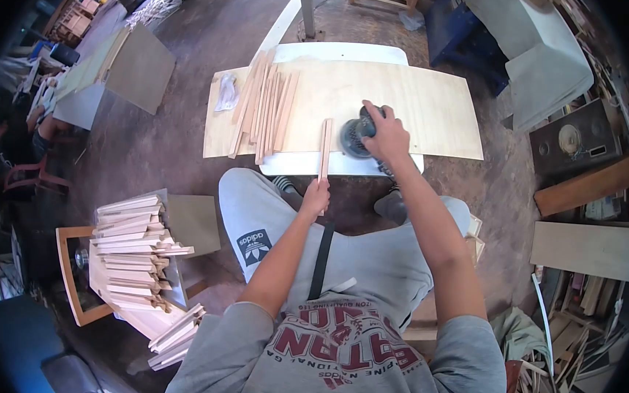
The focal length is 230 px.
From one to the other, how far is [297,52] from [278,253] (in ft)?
2.125

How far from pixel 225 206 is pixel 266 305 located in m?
0.285

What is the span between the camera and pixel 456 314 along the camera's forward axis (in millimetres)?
241

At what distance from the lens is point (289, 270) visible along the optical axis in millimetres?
446

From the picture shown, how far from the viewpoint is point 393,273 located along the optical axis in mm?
465

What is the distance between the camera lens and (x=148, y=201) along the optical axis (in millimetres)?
595

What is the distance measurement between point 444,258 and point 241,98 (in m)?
0.704

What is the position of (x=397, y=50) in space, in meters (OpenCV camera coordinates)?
(0.309, -0.549, 0.670)

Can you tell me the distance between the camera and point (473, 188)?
1068 millimetres

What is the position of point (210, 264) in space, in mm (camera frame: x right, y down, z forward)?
(-570, 367, 1097)

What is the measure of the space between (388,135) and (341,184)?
633 millimetres

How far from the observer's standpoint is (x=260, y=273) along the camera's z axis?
41.0 centimetres

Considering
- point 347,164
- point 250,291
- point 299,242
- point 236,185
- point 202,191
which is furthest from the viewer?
point 202,191

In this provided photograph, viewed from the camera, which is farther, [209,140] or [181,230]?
[181,230]

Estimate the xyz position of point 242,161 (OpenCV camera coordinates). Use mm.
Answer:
(-382, -188, 1142)

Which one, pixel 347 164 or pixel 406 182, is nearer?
pixel 406 182

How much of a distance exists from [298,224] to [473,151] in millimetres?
651

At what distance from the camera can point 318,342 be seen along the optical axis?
0.280m

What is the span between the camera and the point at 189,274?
1.069 metres

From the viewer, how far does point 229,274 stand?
3.568ft

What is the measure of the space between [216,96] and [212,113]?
0.067 m

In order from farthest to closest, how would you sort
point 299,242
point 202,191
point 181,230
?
point 202,191 > point 181,230 > point 299,242

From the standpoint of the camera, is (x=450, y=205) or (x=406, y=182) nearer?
(x=406, y=182)
